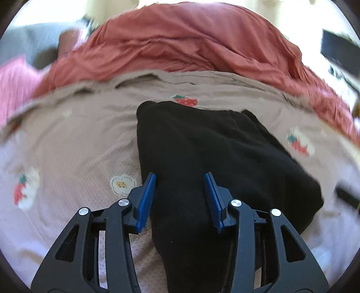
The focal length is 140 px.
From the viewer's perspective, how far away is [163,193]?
11.0cm

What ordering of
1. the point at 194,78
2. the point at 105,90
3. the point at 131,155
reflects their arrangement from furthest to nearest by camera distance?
1. the point at 194,78
2. the point at 105,90
3. the point at 131,155

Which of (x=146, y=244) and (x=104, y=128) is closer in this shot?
(x=146, y=244)

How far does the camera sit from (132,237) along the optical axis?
11.1 centimetres

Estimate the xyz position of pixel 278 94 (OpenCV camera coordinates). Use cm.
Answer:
(38.7, -19.3, 41.3)

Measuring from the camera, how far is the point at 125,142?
0.699 feet

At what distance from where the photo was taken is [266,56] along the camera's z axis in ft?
1.46

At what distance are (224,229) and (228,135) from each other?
0.400ft

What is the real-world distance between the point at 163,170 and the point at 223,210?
0.07 meters

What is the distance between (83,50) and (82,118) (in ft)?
1.71

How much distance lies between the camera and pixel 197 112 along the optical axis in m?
0.18

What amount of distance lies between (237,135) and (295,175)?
9.0 centimetres

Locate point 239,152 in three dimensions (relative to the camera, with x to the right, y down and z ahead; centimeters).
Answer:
(6.3, 0.9, 13.8)

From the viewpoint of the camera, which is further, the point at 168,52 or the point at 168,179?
the point at 168,52

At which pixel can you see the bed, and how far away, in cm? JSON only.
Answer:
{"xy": [79, 140], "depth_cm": 20.9}

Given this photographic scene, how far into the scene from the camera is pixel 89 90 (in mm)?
347

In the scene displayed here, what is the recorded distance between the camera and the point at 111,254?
3.9 centimetres

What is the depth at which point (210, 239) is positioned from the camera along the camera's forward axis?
80 mm
